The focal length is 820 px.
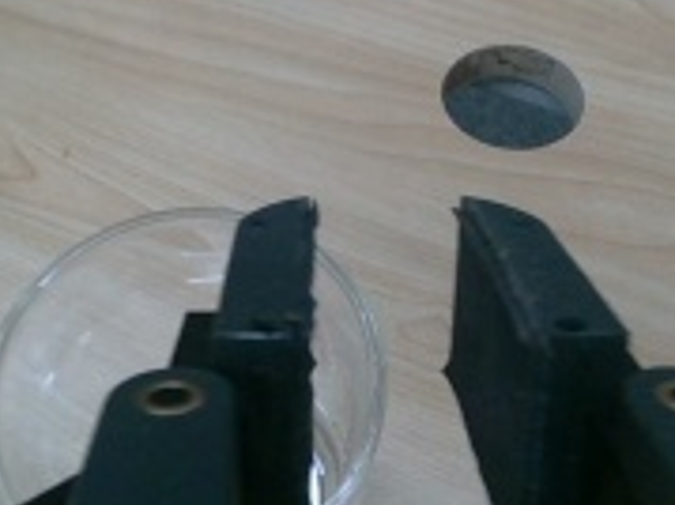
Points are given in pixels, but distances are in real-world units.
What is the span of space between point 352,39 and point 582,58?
85 mm

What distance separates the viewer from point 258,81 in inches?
11.70

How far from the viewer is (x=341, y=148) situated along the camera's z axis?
0.279m

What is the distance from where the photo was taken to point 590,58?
0.980 ft

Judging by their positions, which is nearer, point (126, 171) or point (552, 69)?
point (126, 171)

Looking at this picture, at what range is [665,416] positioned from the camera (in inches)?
2.77

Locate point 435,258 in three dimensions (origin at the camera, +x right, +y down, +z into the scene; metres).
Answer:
(0.030, 0.002, 0.256)

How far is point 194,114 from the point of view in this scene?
28.9cm

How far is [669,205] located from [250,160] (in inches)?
5.41

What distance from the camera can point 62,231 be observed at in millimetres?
265

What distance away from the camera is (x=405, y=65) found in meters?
0.299

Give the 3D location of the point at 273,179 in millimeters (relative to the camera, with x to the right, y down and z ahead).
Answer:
(-22, -25, 274)

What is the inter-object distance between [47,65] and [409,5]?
14.1 cm

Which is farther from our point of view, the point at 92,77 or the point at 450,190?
the point at 92,77

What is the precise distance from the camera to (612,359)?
0.077 metres

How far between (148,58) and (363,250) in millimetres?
118

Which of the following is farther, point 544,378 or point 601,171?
point 601,171

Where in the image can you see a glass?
(81,363)
